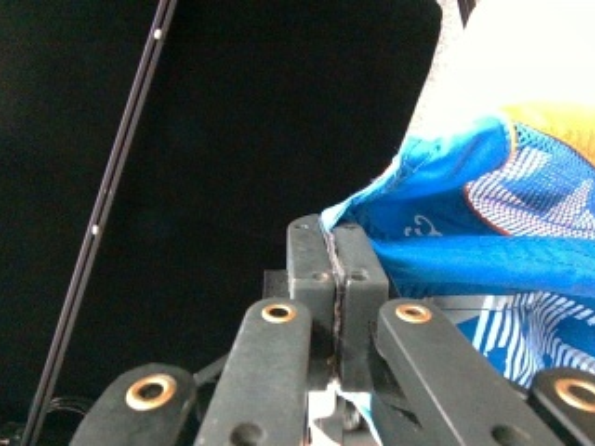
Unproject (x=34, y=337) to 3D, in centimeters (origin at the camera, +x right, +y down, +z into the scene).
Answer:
(-67.9, 29.5, 101.1)

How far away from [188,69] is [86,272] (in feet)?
1.865

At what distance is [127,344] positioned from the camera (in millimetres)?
1120

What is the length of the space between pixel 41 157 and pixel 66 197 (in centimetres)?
10.8

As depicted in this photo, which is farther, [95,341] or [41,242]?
[95,341]

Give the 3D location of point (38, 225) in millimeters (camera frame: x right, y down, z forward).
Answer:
(-633, 7, 958)

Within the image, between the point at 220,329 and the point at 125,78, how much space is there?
2.427ft

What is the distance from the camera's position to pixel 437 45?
1181 mm

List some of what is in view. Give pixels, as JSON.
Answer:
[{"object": "pouch", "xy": [545, 244]}]

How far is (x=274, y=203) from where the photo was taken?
1152 millimetres

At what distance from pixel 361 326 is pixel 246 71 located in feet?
3.424

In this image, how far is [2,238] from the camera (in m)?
0.940

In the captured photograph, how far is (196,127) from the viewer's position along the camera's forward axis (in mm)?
1027

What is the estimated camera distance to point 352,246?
0.318 ft

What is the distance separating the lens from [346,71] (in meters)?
1.106

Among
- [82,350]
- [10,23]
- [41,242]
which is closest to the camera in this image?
[10,23]

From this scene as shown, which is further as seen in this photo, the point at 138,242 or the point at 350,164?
the point at 350,164

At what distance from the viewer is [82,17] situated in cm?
88.7
